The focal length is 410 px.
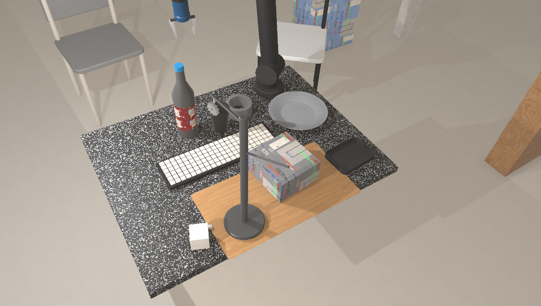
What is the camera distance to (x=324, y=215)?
92.27 inches

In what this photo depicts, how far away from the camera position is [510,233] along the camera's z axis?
2315 mm

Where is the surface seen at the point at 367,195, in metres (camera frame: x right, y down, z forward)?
(0.575, 0.252, 2.456)

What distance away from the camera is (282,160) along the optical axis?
136.1 centimetres

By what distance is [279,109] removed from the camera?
1.66 metres

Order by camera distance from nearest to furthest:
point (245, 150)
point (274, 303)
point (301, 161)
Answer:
point (245, 150) < point (301, 161) < point (274, 303)

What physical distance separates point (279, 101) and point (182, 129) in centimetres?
42.2

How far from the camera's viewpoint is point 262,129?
5.134 ft

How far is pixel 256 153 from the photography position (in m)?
1.38

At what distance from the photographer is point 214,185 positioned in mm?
1392

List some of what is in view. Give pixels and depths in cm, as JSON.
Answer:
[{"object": "block", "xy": [199, 236], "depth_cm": 119.4}, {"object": "bottle", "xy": [184, 105], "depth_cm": 141.9}, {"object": "plate", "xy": [298, 110], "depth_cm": 166.6}]

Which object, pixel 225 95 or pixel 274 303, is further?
pixel 274 303

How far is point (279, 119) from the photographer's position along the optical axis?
1612 mm

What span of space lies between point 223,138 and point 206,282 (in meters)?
0.88

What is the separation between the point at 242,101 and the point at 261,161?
39.6 centimetres

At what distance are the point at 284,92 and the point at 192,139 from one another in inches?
17.14

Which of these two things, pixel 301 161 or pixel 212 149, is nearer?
pixel 301 161

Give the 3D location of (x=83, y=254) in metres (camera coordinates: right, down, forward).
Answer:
(-0.958, 0.519, 2.119)
